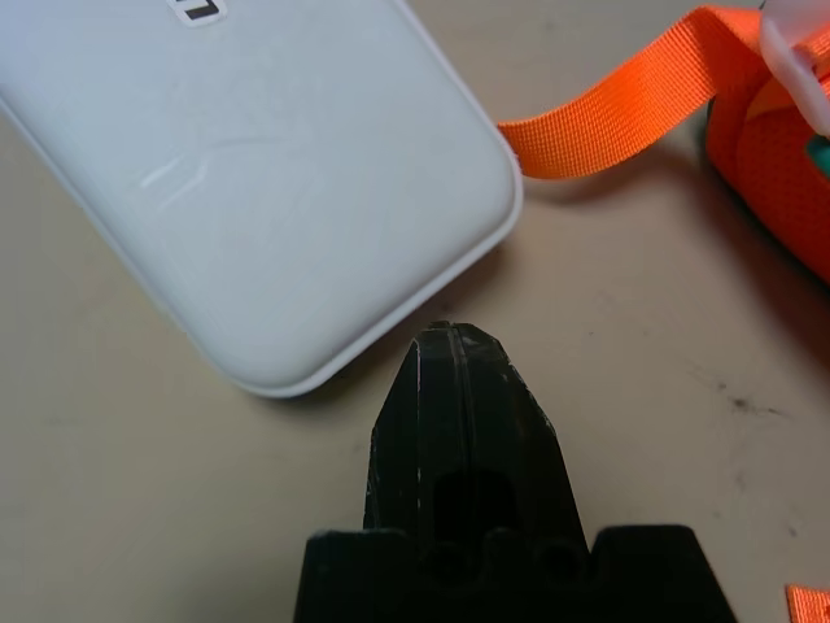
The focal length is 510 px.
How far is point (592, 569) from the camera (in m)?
0.062
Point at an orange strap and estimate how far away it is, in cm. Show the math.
Position in the image: (704, 55)
Opposite edges: (625, 64), (665, 132)
Size in the image = sqrt((665 - 625)**2 + (132 - 64)**2) = 79 px
Actual size ~ 2.5 cm
Depth = focal length * actual size / size in the image = 510 * 2.5 / 79 = 16.1 cm
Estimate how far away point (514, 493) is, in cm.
7.7
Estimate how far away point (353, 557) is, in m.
0.062
